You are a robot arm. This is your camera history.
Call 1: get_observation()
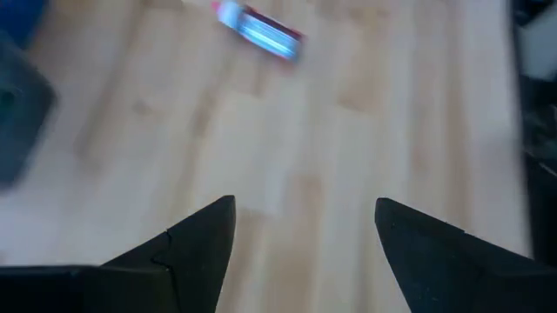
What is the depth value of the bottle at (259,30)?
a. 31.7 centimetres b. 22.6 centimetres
a. 31.7 centimetres
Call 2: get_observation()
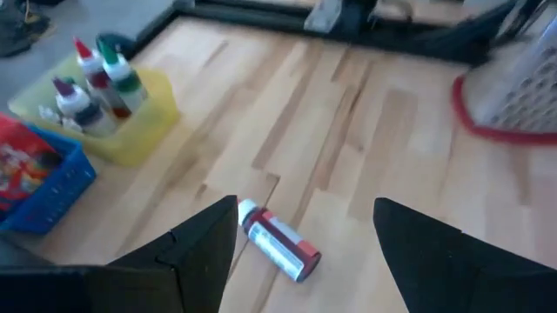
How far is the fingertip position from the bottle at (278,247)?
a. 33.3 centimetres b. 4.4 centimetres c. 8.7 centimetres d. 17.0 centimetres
d. 17.0 centimetres
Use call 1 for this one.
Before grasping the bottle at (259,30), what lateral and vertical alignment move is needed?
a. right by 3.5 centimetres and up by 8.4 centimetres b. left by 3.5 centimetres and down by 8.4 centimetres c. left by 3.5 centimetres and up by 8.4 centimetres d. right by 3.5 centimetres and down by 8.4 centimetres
c. left by 3.5 centimetres and up by 8.4 centimetres
